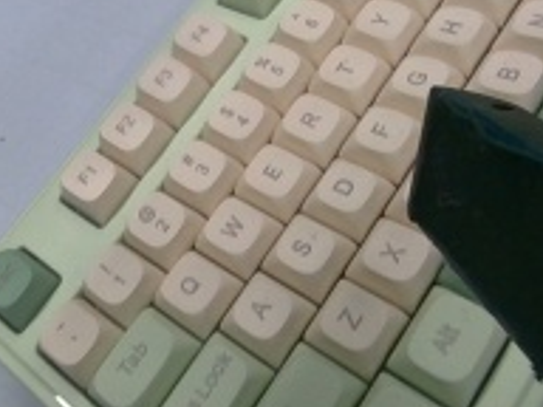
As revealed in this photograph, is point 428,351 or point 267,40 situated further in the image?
point 267,40

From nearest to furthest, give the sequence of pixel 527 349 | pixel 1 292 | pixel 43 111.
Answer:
pixel 527 349 → pixel 1 292 → pixel 43 111

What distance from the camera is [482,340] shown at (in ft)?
0.463

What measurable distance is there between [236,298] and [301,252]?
0.067 feet

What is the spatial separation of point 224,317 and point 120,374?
0.029m

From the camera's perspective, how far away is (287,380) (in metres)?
0.144

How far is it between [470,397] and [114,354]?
3.20 inches

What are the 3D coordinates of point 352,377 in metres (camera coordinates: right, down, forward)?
(0.017, 0.038, 0.144)

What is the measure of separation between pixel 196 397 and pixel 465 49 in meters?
0.115

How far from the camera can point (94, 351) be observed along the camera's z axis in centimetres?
15.4

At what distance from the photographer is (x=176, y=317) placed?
6.26 inches

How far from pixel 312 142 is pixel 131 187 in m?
0.054

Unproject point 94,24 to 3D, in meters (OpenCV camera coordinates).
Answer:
(-0.079, -0.081, 0.263)

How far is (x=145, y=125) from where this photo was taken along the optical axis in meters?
0.179

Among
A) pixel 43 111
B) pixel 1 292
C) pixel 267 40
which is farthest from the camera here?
pixel 43 111

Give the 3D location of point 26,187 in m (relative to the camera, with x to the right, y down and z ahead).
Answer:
(-0.095, -0.006, 0.228)

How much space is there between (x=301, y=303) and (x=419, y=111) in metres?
0.059

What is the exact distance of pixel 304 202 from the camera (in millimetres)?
169

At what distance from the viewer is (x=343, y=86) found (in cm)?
17.6

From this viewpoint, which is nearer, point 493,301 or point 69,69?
point 493,301

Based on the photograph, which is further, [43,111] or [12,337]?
[43,111]

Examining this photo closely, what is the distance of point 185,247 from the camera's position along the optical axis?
0.167m

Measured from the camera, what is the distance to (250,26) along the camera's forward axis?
0.198 metres
